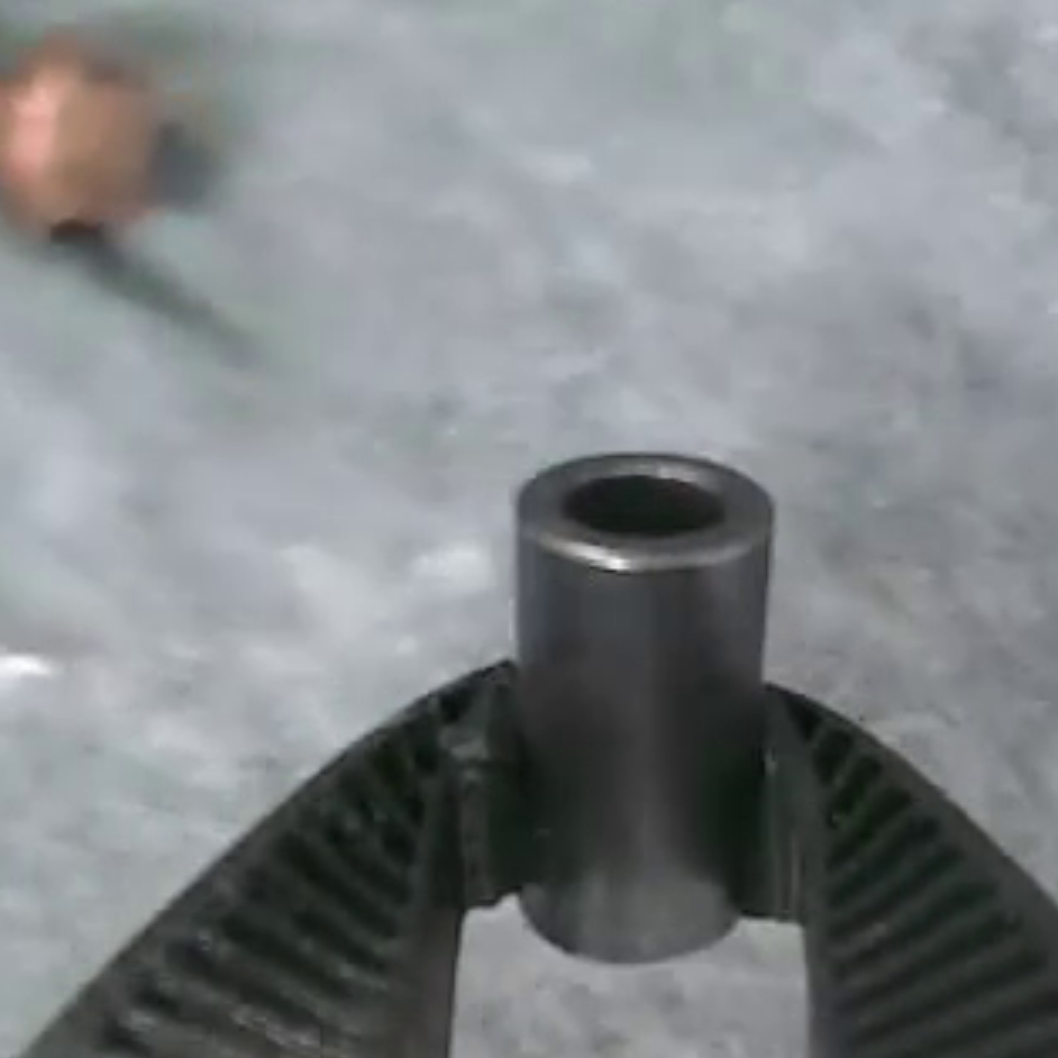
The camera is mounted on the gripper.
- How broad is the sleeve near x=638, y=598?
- 0.7 inches.
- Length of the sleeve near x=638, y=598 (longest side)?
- 1.6 inches.
